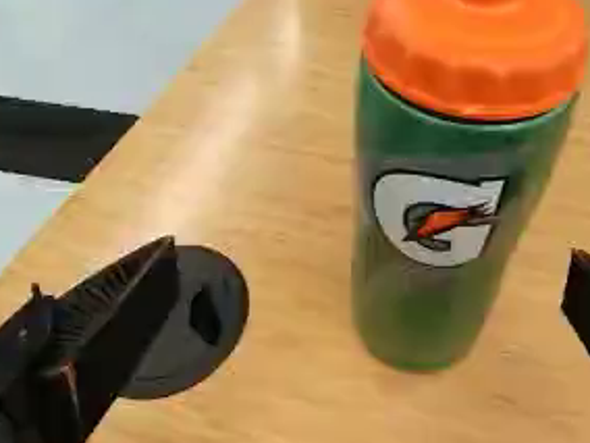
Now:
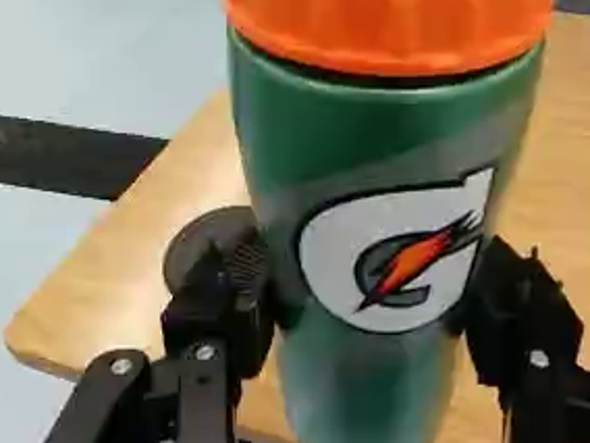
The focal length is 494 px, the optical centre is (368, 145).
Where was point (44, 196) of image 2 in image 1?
[11, 179]
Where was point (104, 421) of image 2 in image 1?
on the gripper
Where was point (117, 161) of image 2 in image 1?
[81, 138]
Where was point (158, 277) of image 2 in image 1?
hidden
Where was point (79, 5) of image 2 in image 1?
out of view
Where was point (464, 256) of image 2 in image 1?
moved
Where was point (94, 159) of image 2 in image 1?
[58, 136]
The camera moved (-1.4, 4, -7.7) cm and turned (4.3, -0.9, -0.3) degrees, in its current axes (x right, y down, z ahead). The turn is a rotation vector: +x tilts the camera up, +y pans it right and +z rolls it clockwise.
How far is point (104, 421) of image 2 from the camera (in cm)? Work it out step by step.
Same point in image 1: it moves with the camera, so can't triangulate
Depth: about 10.5 cm
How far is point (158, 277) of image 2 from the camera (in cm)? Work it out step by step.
Same point in image 1: hidden, so can't triangulate
Depth: about 35.0 cm
